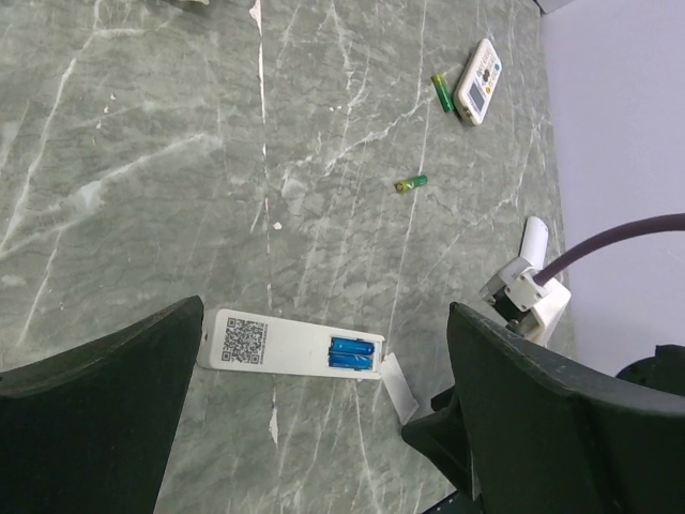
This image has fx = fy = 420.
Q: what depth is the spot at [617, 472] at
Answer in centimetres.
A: roughly 6.0 centimetres
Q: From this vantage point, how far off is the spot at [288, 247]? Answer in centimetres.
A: roughly 31.0 centimetres
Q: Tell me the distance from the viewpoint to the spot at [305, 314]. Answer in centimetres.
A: roughly 31.4 centimetres
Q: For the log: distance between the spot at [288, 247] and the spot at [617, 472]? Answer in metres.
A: roughly 0.265 metres
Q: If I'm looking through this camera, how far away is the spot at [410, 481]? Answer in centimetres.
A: roughly 37.5 centimetres
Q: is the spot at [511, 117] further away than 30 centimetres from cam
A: yes
